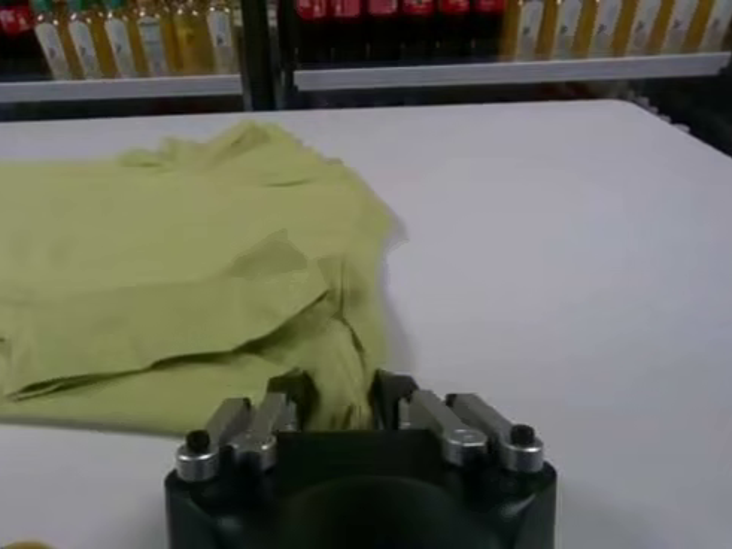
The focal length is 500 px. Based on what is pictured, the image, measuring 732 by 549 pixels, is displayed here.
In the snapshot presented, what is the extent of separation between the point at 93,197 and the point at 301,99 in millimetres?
740

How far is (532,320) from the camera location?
290 mm

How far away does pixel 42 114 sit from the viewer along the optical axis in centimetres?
123.5

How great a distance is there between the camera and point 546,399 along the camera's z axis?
243 millimetres

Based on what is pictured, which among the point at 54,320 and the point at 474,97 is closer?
the point at 54,320

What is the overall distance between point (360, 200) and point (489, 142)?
0.618 feet

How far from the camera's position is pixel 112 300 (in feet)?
0.911

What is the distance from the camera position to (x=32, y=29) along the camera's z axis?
978 millimetres

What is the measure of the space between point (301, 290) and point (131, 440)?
0.113m

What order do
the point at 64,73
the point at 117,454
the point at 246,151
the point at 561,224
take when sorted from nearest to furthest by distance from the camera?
the point at 117,454 → the point at 561,224 → the point at 246,151 → the point at 64,73

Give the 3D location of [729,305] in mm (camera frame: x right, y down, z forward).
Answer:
(213, 18, 303)

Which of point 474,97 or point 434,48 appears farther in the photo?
point 474,97

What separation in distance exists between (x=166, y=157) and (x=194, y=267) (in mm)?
199

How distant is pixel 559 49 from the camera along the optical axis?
104.1cm

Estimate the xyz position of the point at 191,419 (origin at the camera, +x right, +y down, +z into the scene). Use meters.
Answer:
(-0.084, 0.070, 0.231)

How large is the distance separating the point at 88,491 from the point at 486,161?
40.5cm

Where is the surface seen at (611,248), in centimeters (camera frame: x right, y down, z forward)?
(16.9, -1.8, 35.2)

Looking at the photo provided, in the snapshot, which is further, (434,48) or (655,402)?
(434,48)

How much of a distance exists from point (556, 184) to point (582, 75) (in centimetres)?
75.3

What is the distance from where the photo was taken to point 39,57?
1.018 metres

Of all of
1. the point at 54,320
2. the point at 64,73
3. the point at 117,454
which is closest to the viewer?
the point at 117,454

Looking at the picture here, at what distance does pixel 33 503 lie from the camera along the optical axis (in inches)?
7.58

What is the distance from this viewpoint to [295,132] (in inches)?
21.04
